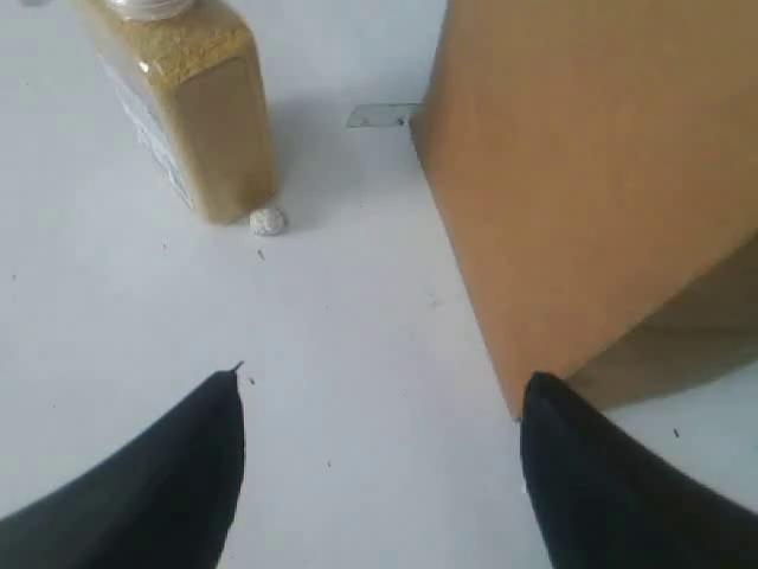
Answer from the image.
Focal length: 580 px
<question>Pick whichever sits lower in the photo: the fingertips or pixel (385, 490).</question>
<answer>pixel (385, 490)</answer>
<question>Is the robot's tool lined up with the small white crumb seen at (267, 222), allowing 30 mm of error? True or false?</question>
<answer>false</answer>
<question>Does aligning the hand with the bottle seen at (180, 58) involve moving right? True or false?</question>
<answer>false</answer>
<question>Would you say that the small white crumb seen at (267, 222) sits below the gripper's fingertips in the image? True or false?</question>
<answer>false</answer>
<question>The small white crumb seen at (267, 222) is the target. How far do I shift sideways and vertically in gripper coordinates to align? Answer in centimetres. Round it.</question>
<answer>7 cm left / 3 cm down</answer>
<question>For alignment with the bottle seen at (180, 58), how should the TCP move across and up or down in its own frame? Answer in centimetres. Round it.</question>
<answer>8 cm left / 6 cm up</answer>
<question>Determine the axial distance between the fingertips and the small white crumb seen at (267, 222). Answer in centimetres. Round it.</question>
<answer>22 cm</answer>
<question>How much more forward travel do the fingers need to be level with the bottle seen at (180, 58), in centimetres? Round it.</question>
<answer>16 cm</answer>
